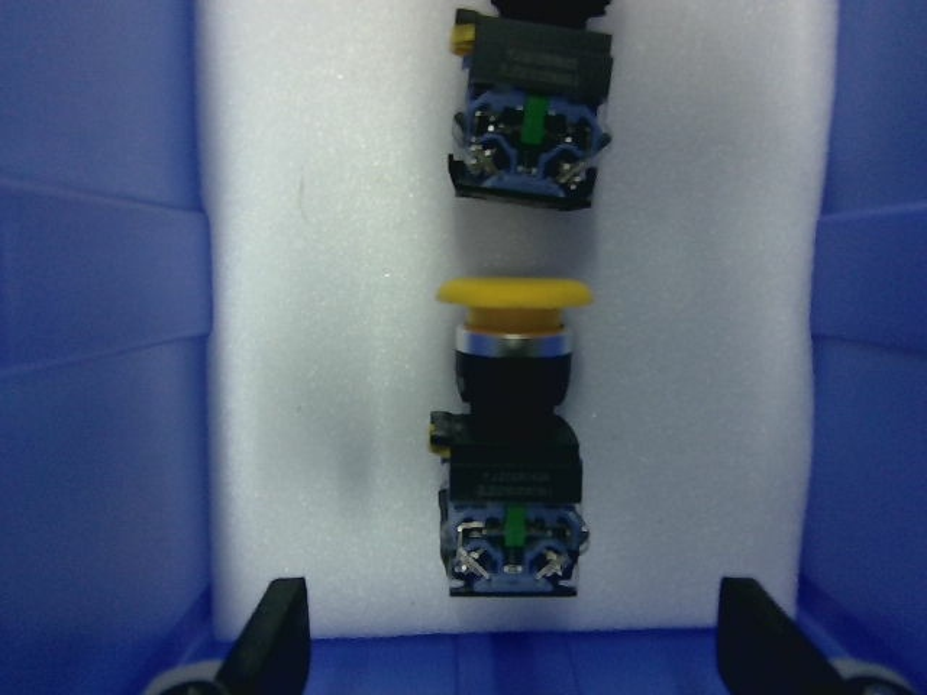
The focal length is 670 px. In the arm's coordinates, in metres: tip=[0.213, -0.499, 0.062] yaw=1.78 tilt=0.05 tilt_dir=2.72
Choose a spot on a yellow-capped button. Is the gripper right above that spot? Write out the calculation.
Yellow-capped button: at (516, 435)
Going straight down, the gripper lands at: (516, 579)
Offset right in the image ≈ 0.001 m
Offset up in the image ≈ 0.037 m
Image right, in the arm's axes = (cos(yaw), sin(yaw)) = (cos(1.78), sin(1.78)) = (-0.208, 0.978)
Image up, in the arm's axes = (-sin(yaw), cos(yaw)) = (-0.978, -0.208)
Move = offset right × image right + offset up × image up = 0.001 × (-0.208, 0.978) + 0.037 × (-0.978, -0.208) = (-0.036, -0.007) m
Target = tip + move = (0.213, -0.499) + (-0.036, -0.007) = (0.177, -0.506) m
Length of the move = √((-0.036)² + (-0.007)²) = 0.037 m
Lined up (within 0.02 m)? 0.037 ≥ 0.02, so no
